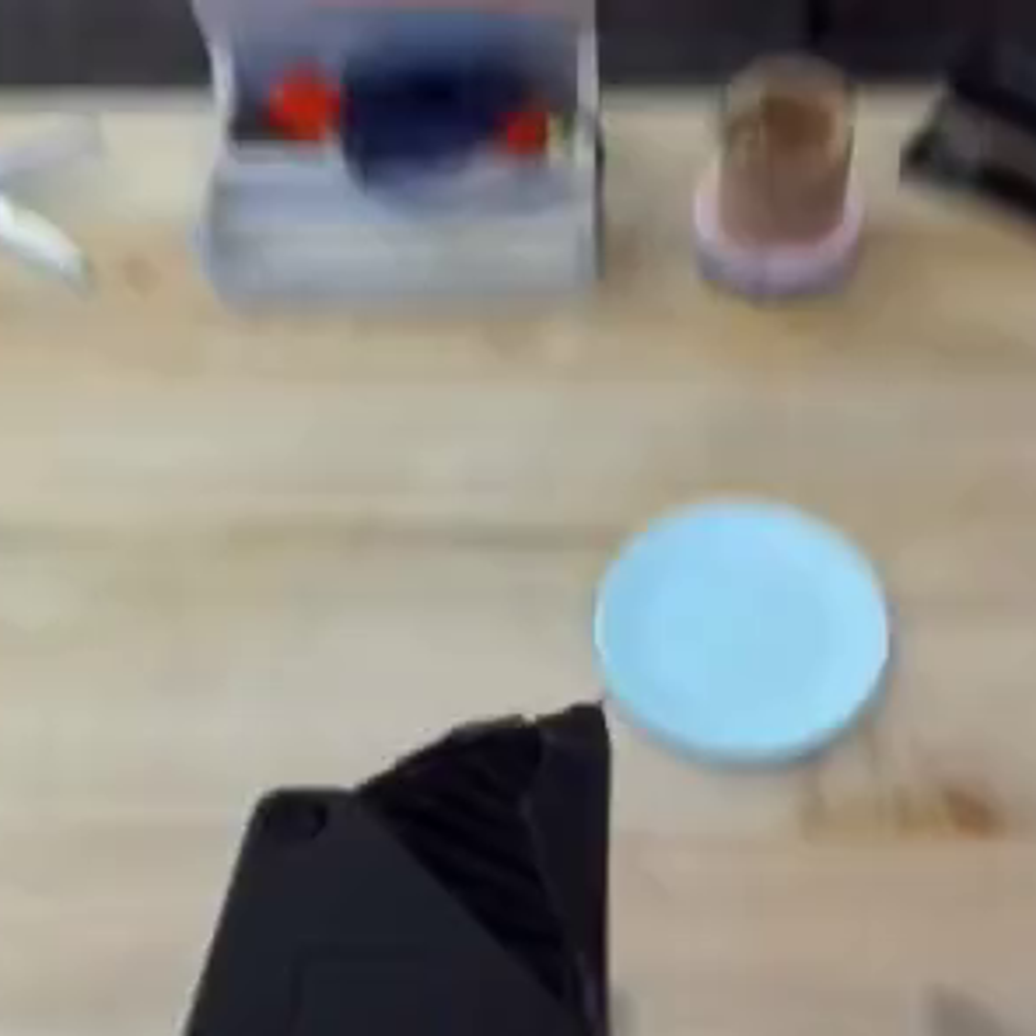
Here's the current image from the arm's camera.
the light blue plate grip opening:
115 millimeters
